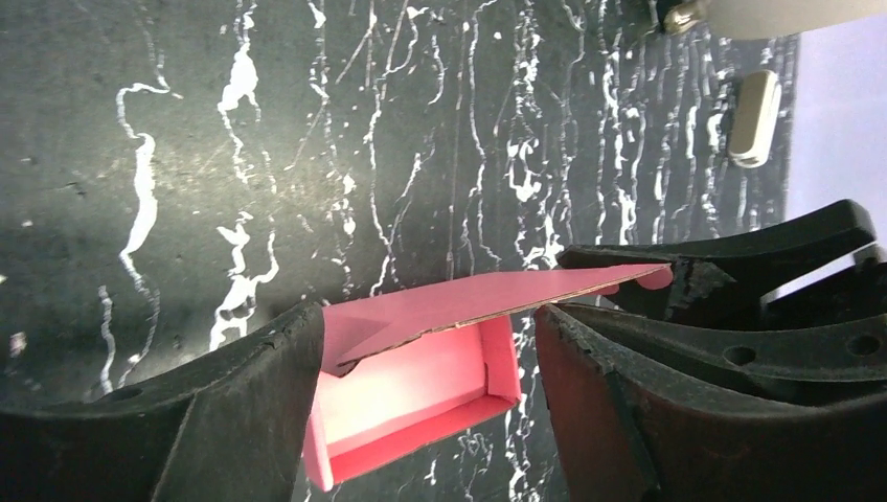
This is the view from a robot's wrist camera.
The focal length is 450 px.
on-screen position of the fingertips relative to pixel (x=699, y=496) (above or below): above
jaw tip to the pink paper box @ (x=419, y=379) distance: 13.0 cm
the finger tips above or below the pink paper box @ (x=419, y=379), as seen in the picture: above
